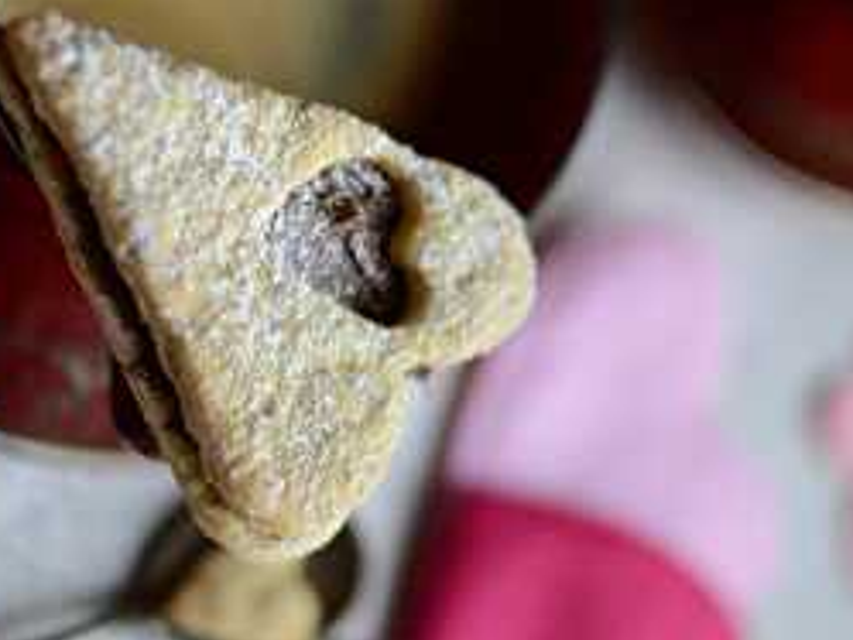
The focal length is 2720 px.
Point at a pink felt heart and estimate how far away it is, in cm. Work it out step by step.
Pixel: (625, 405)
Endpoints: (546, 254), (741, 607)
Span in pixels = sqrt((741 - 546)**2 + (607 - 254)**2) = 403 px
True span ~ 5.7 cm
Depth = focal length * true span / span in pixels = 2720 * 5.7 / 403 = 38.5 cm
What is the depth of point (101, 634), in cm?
33.3
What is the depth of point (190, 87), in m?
0.27
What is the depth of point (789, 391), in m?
0.40
